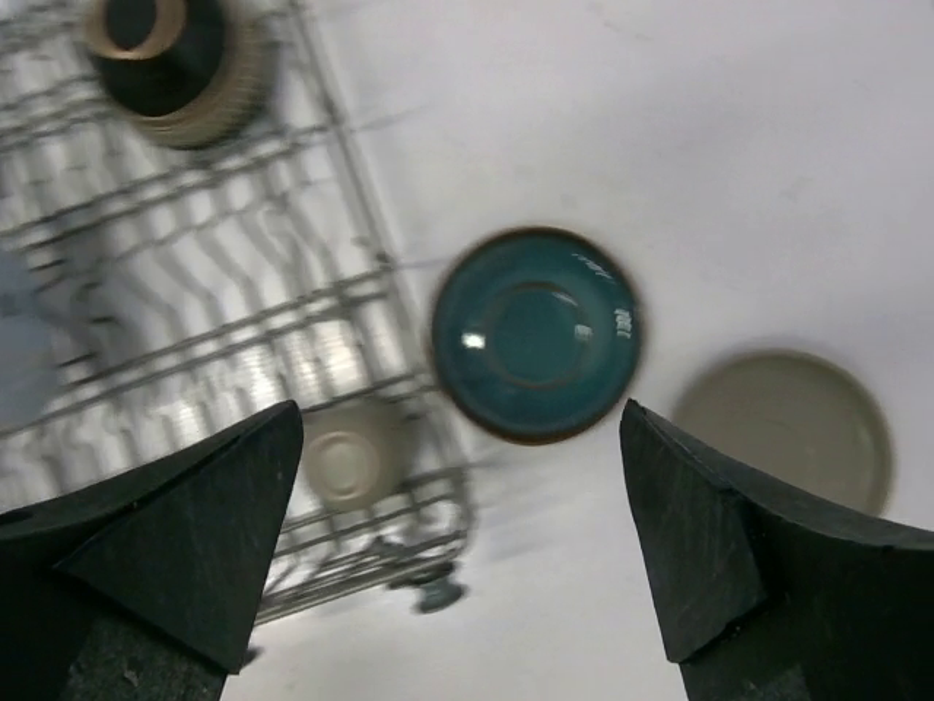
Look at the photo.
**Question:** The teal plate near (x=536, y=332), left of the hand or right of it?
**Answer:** Right

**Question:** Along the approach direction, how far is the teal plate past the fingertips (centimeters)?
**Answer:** Roughly 17.0 cm

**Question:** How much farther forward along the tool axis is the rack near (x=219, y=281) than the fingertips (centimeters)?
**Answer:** Roughly 20.6 cm

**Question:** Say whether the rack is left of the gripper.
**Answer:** Yes

